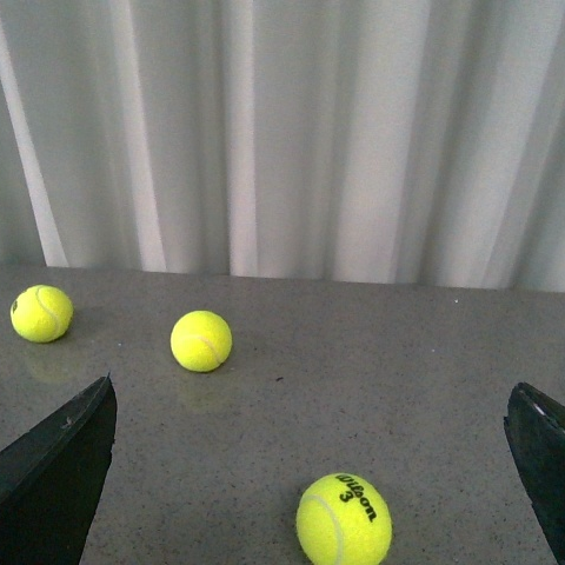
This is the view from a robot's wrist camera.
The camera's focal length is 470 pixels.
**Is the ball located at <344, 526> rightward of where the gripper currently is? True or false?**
true

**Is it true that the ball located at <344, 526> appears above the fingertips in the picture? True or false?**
false

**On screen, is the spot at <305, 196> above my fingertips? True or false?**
true

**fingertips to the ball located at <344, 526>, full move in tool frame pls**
4.5cm to the right, 22.7cm down and 11.6cm forward

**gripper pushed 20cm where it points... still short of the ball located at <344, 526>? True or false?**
false

